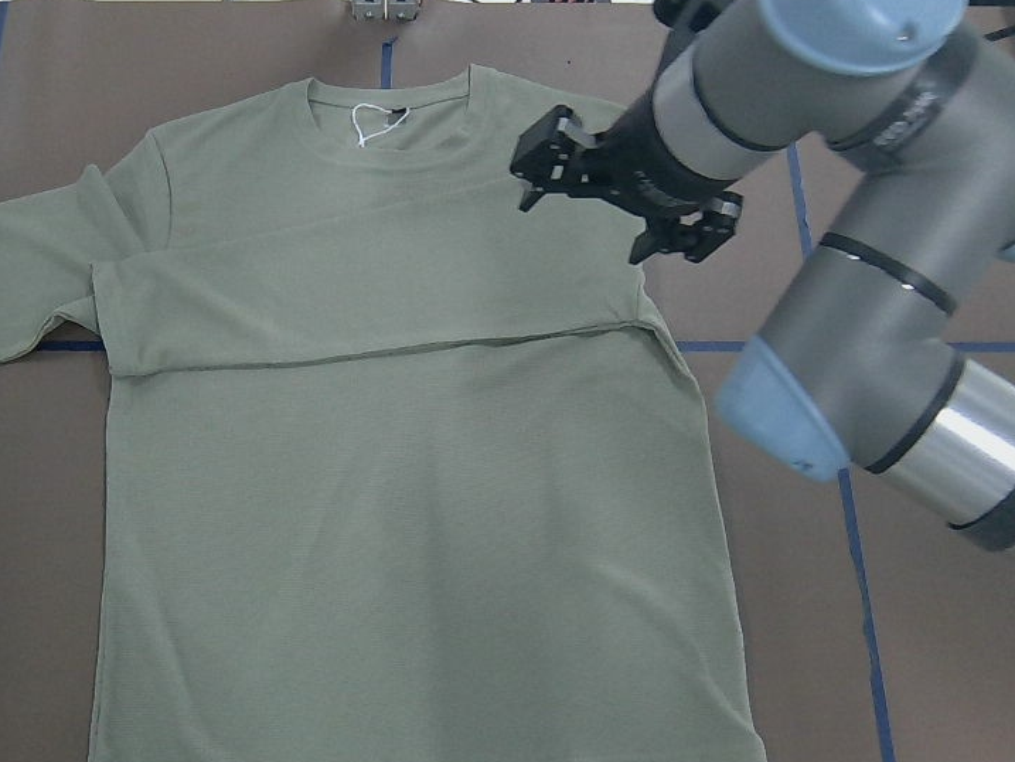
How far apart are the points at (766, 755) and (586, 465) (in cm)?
27.2
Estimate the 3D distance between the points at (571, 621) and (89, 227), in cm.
57.3
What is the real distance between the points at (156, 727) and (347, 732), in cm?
15.0
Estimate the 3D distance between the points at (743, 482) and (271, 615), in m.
0.420
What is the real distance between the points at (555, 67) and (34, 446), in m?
0.638
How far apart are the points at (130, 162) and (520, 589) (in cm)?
55.6
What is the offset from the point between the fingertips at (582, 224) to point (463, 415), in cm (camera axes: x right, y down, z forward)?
-8.0, 13.4, 14.0
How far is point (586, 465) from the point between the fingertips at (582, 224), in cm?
21.8
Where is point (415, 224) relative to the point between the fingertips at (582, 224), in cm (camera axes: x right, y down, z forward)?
-12.2, -5.1, 20.8
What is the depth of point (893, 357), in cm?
48.3
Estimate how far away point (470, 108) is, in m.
0.987
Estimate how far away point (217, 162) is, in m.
0.967
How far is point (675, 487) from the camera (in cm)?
85.1
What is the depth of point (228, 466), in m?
0.854
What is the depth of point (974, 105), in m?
0.452
